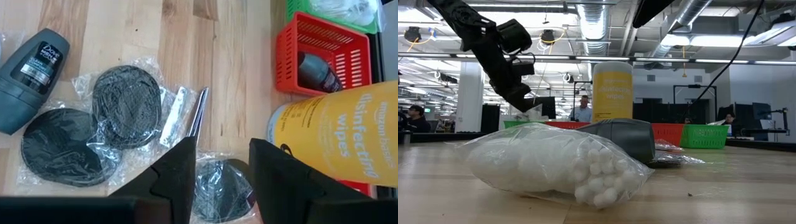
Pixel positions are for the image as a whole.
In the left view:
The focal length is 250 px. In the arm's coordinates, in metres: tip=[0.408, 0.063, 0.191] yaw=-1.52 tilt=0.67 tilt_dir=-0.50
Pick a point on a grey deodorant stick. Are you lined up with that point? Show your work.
Grey deodorant stick: at (21, 79)
Where the gripper would land if it went straight down: (143, 151)
Gap right in the image ≈ -0.117 m
Gap up in the image ≈ 0.062 m
Image right, in the arm's axes = (cos(yaw), sin(yaw)) = (cos(-1.52), sin(-1.52)) = (0.051, -0.999)
Image up, in the arm's axes = (-sin(yaw), cos(yaw)) = (0.999, 0.051)
Move = gap right × image right + gap up × image up = -0.117 × (0.051, -0.999) + 0.062 × (0.999, 0.051) = (0.056, 0.120) m
Goal = tip + move = (0.408, 0.063) + (0.056, 0.120) = (0.464, 0.183) m
Length of the move = √(0.056² + 0.120²) = 0.132 m
Lined up (within 0.02 m)? 0.132 ≥ 0.02, so no
